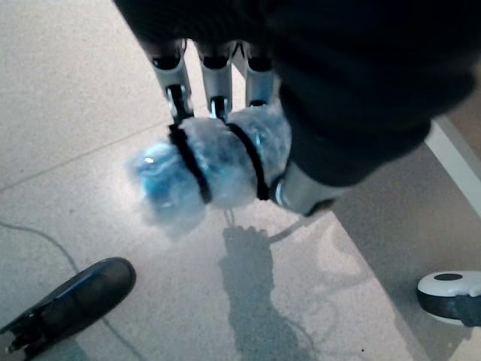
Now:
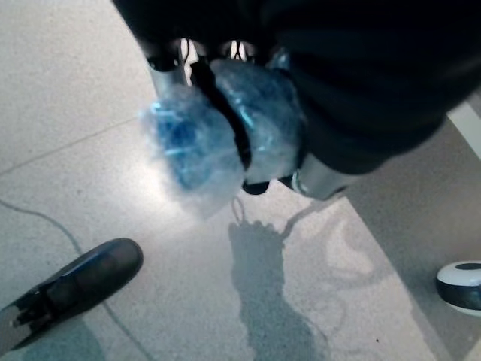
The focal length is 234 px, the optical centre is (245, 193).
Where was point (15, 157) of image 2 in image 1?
[6, 177]
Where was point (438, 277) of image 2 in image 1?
[418, 288]
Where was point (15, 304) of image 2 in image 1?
[9, 328]
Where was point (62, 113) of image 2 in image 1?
[54, 132]
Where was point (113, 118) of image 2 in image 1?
[105, 137]
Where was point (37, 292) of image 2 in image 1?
[31, 315]
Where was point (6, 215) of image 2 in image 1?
out of view
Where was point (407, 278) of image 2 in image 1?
[390, 289]
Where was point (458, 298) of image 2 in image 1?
[437, 308]
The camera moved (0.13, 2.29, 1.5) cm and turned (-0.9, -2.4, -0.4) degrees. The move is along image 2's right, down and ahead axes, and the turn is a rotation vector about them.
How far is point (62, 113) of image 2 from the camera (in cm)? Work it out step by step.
In image 1: (54, 132)
Lens distortion: small
Without the rotation = (54, 132) rotated by (0.9, 2.4, 0.4) degrees = (69, 129)
Disparity in y = 129 - 113 = 16 px
Pixels from centre = 129 - 193 = -64 px
Depth = (focal length * move down - pixels from centre * move ahead) / disparity = (234 * 2.29 - (-64) * 1.5) / 16 = (535.86 - (-96)) / 16 = 631.86 / 16 = 39.5 cm
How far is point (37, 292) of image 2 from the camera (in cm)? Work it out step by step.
In image 1: (31, 315)
Lens distortion: small
Without the rotation = (31, 315) rotated by (0.9, 2.4, 0.4) degrees = (49, 305)
Disparity in y = 305 - 292 = 13 px
Pixels from centre = 305 - 193 = 112 px
Depth = (focal length * move down - pixels from centre * move ahead) / disparity = (234 * 2.29 - 112 * 1.5) / 13 = (535.86 - 168) / 13 = 367.86 / 13 = 28.3 cm
